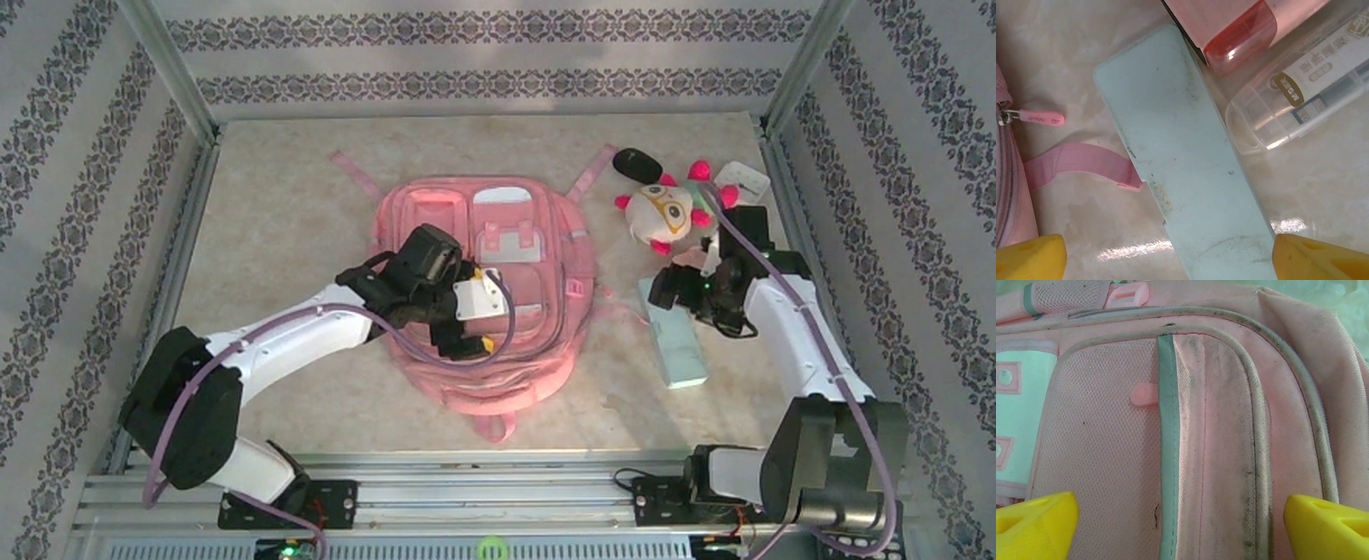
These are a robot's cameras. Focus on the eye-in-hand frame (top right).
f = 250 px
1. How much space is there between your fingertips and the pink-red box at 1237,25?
The fingertips are 0.098 meters from the pink-red box at 1237,25.
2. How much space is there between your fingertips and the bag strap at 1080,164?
The fingertips are 0.132 meters from the bag strap at 1080,164.
